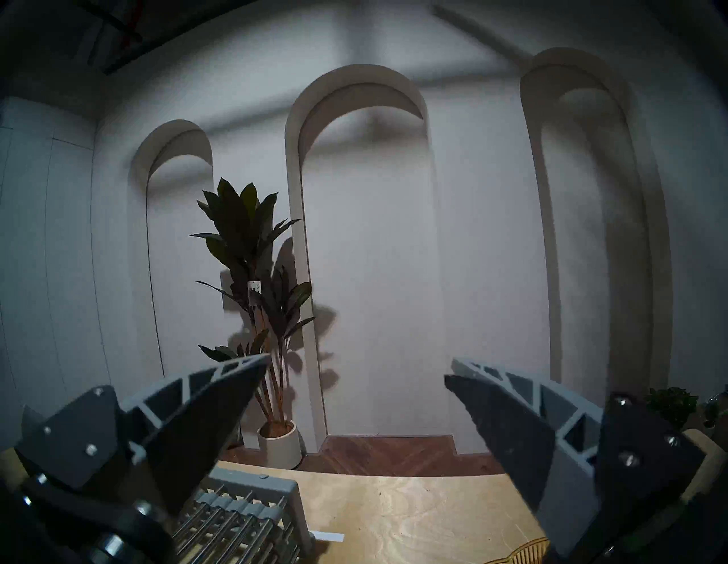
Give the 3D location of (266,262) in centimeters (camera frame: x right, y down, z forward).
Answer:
(-52.0, -11.2, 152.1)

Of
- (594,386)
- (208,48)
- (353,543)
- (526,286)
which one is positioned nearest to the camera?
(353,543)

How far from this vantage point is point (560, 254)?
1438mm

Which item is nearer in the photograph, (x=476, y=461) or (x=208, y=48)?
(x=476, y=461)

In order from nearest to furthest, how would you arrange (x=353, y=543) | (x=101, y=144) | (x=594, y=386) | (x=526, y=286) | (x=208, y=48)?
(x=353, y=543) → (x=526, y=286) → (x=594, y=386) → (x=208, y=48) → (x=101, y=144)

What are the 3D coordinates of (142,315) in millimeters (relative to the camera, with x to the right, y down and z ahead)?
(-1587, 241, 1842)

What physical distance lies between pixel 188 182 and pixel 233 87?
0.726 metres

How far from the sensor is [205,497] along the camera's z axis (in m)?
0.217

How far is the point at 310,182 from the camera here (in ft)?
5.526

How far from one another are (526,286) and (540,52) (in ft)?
4.297

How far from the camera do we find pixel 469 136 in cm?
132.6

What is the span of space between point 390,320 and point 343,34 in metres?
1.716

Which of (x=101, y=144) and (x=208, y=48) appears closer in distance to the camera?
(x=208, y=48)

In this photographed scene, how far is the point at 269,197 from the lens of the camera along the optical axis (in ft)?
4.219

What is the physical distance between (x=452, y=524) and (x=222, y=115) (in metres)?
2.075

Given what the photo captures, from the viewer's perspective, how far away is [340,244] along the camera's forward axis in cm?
166.7

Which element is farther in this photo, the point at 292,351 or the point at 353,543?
the point at 292,351

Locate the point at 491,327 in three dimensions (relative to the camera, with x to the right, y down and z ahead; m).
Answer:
(0.658, 0.224, 1.351)

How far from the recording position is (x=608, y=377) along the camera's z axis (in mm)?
1401

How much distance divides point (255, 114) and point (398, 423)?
2047mm

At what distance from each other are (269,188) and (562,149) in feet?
5.575

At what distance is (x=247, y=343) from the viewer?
146.7cm

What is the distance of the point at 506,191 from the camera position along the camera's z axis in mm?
1307
